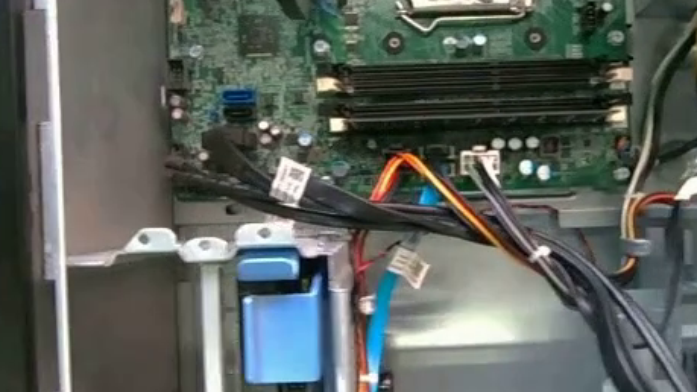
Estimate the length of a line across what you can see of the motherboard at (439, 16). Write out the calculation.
Actual size ≈ 24.3 cm
Opposite edges: (169, 16), (626, 16)
Size in pixels = 626 − 169 = 457 px
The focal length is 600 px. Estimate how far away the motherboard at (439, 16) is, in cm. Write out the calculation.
Depth = focal length × actual size / size in pixels = 600 × 24.3 / 457 = 31.9 cm
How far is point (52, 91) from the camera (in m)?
0.169
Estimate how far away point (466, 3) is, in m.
0.315
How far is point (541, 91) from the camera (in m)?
0.316
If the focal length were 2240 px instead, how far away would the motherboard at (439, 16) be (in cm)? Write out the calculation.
Depth = focal length × actual size / size in pixels = 2240 × 24.3 / 457 = 119.1 cm
